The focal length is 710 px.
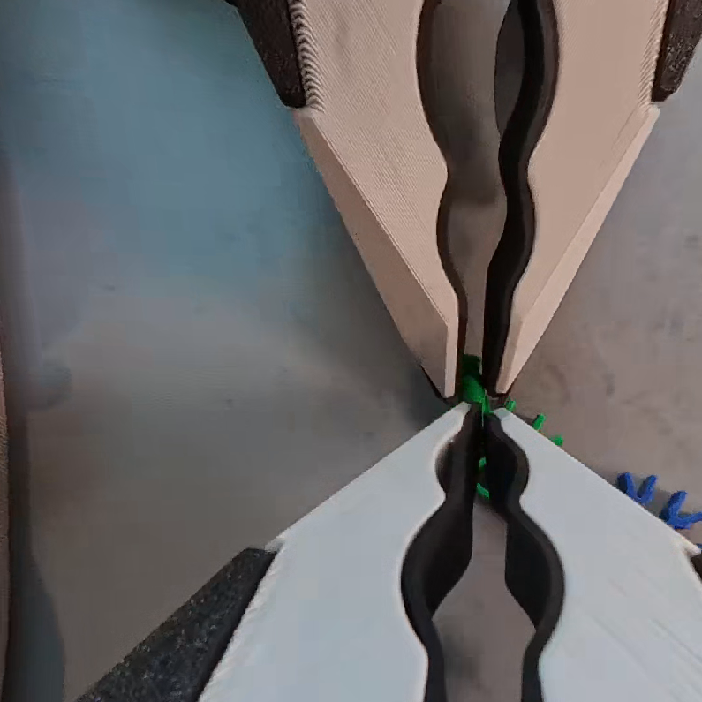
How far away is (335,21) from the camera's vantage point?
0.403 ft

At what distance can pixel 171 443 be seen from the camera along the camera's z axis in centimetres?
17.5

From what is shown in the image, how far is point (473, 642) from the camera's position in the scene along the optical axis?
0.15 m

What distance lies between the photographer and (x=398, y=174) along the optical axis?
131 millimetres

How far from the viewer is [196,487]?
17.0 cm

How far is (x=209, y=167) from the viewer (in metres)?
0.20
